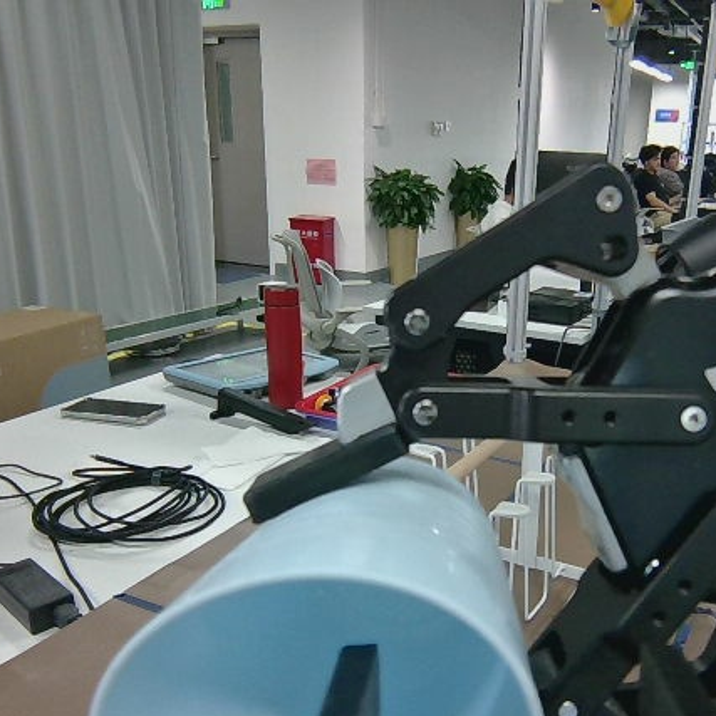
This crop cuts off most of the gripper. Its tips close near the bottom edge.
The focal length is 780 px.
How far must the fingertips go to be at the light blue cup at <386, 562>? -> That's about 0.049 m.
